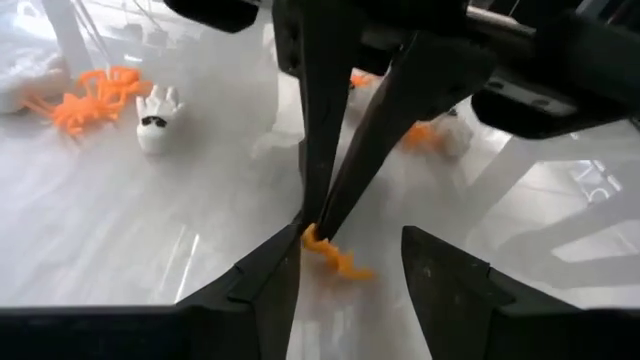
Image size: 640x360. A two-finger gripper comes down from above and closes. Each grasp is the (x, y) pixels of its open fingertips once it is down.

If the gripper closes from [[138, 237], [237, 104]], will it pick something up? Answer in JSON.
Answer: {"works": false, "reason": "misses"}

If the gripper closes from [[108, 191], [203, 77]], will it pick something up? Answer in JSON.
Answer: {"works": true}

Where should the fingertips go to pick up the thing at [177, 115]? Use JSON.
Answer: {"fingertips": [[107, 108], [206, 132]]}

